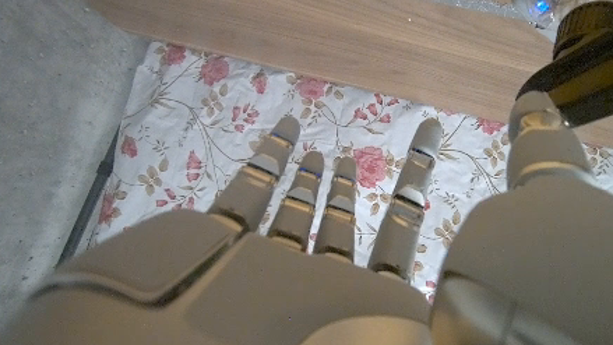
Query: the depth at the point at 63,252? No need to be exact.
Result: Around 70 cm.
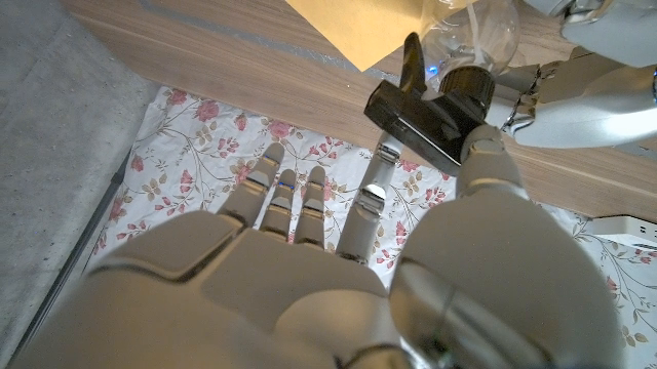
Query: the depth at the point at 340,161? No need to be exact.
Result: Around 63 cm.
